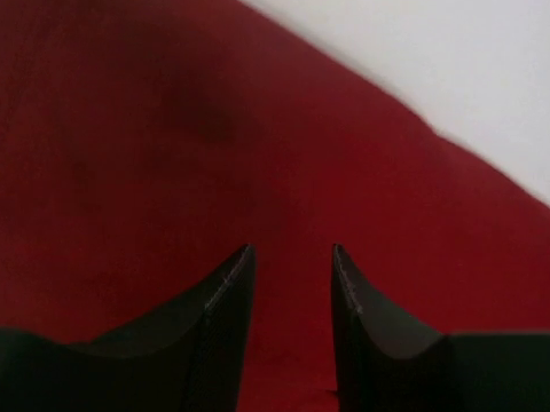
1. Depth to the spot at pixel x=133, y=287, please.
181 millimetres
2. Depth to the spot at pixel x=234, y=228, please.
192 millimetres
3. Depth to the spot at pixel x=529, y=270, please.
274 millimetres
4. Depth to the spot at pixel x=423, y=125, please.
212 millimetres
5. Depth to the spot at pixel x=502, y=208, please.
250 millimetres
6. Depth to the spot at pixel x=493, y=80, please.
221 millimetres
